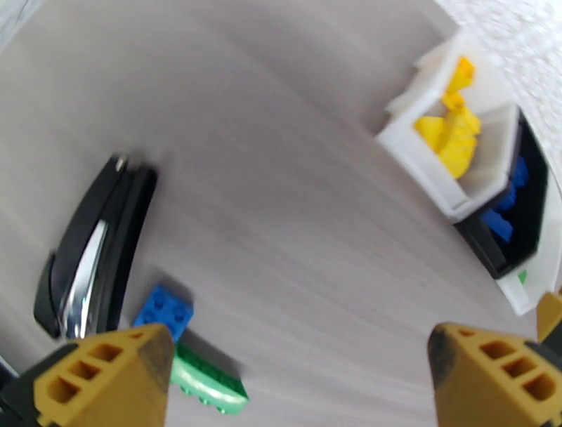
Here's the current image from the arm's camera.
- shallower of the loose blue brick at pixel [163, 313] and the spot at [461, 168]: the loose blue brick at pixel [163, 313]
- measured depth of the spot at [106, 255]: 0.16 m
- larger camera distance the spot at [105, 381] or the black stapler at pixel [91, 246]: the black stapler at pixel [91, 246]
- true distance the spot at [105, 381] to the loose blue brick at pixel [163, 313]: 0.13 m
- distance from camera to the loose green brick at pixel [211, 380]: 0.17 m
- distance from camera to the spot at [324, 134]: 0.25 m
- the spot at [504, 356] distance to camera: 0.06 m
- est. distance the loose green brick at pixel [211, 380] to the spot at [106, 255]: 0.11 m
